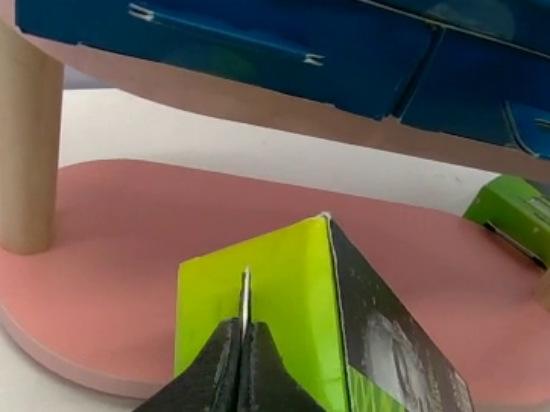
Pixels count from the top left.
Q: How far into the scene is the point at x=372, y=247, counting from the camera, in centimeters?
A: 41.9
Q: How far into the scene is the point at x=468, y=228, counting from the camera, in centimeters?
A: 47.3
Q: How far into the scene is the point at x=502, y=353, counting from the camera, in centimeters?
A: 37.6
